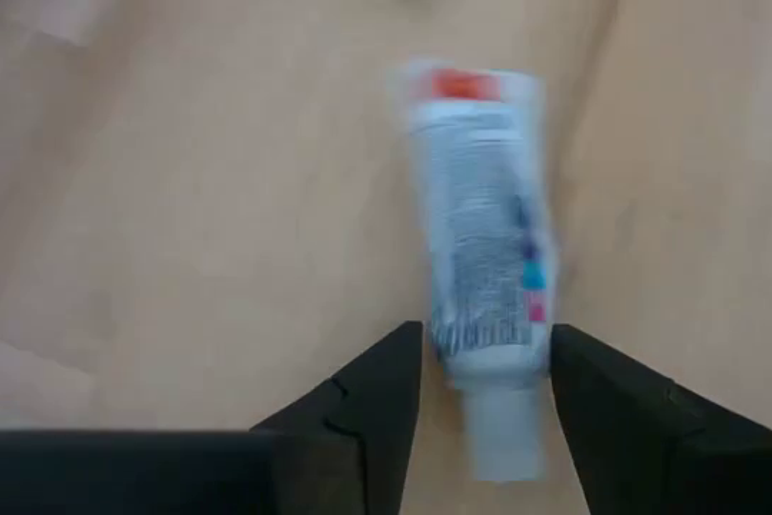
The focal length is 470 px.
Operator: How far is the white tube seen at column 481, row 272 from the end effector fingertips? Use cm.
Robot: My estimate: 1.8 centimetres.
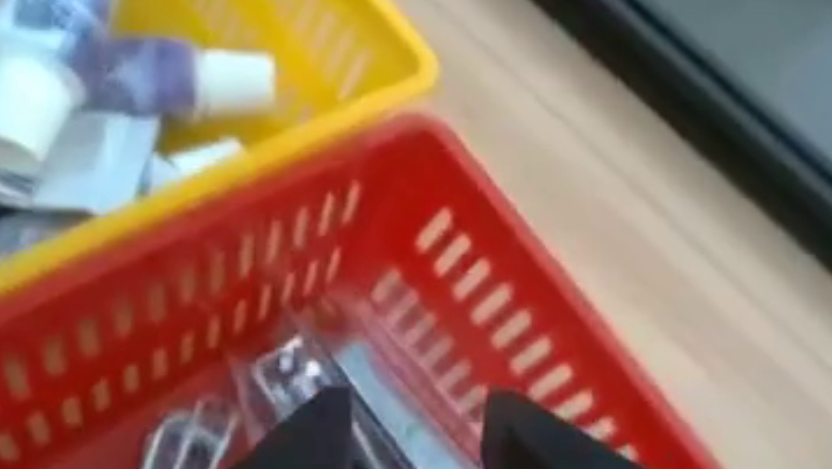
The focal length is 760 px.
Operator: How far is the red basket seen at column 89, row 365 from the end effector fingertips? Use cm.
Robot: My estimate: 7.6 centimetres.
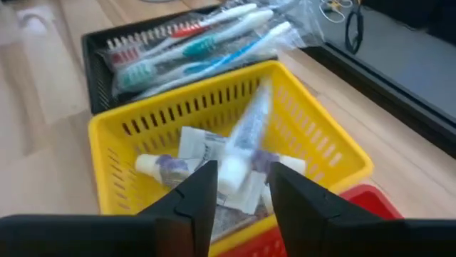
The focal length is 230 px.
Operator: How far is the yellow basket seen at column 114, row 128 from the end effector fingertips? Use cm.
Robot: My estimate: 11.0 centimetres.
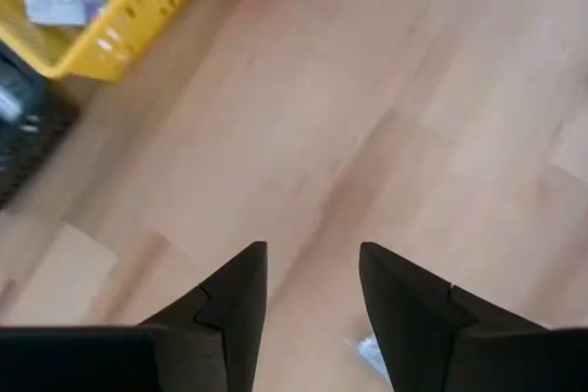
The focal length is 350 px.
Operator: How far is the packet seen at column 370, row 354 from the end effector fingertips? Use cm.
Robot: My estimate: 12.8 centimetres.
